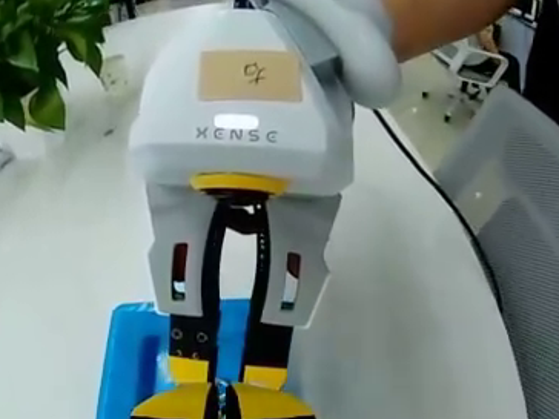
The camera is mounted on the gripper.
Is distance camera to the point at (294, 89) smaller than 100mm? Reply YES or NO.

YES.

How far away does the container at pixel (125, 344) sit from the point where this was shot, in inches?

8.4

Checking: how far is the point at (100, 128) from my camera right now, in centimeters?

51.2

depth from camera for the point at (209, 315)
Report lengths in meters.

0.144

